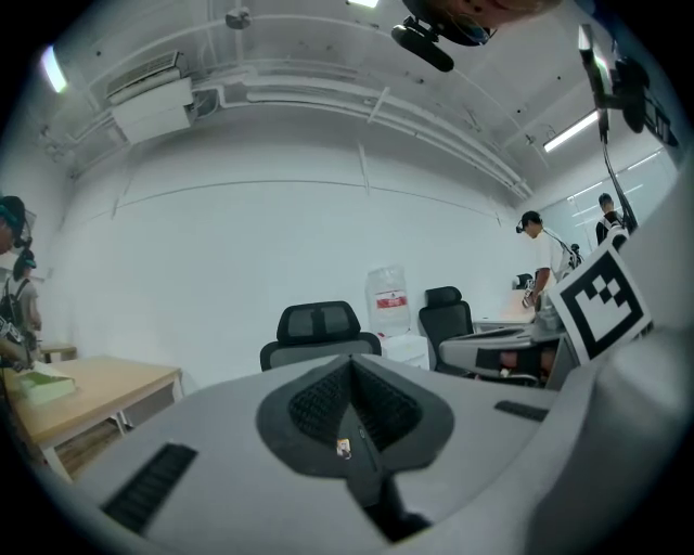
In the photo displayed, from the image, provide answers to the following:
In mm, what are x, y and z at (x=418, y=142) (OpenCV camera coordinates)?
(998, -1969, 1874)

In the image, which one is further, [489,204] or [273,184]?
[489,204]

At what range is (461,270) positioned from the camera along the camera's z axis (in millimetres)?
1579

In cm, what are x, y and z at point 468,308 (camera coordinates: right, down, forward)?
(107.9, 27.5, 127.5)

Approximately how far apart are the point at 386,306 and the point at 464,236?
1.534 m

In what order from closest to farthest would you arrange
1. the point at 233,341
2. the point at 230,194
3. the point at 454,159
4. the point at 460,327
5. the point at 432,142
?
the point at 233,341 < the point at 230,194 < the point at 460,327 < the point at 432,142 < the point at 454,159

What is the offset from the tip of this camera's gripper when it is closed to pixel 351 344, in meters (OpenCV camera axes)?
(0.004, 0.241, 0.587)

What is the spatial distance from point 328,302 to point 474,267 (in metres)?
1.851

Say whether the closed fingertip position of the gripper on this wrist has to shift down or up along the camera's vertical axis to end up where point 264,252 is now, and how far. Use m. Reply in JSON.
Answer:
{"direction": "up", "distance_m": 0.232}

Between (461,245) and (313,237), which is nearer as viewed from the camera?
(313,237)

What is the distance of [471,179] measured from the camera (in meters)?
2.139

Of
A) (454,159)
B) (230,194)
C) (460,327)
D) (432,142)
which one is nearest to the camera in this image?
(230,194)

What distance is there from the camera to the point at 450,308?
1267 mm

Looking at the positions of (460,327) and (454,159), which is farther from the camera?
(454,159)

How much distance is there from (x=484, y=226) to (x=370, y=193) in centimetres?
186.3

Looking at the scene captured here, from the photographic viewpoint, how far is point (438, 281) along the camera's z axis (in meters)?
1.440

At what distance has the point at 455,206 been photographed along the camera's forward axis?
5.850ft

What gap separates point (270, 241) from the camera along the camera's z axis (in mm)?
1072

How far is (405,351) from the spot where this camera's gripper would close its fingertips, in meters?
0.922

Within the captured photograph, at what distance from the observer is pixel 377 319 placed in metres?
1.011

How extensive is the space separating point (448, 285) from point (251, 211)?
1841mm

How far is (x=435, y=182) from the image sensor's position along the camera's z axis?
5.756ft

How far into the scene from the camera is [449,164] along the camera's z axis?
200.1cm

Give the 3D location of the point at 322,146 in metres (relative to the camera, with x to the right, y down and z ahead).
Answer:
(-0.264, -1.311, 1.369)

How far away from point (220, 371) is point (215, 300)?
0.464m

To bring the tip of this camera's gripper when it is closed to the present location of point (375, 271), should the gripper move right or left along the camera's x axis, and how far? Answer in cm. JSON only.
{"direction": "right", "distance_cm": 16.3}

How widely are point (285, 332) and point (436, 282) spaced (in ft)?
4.437
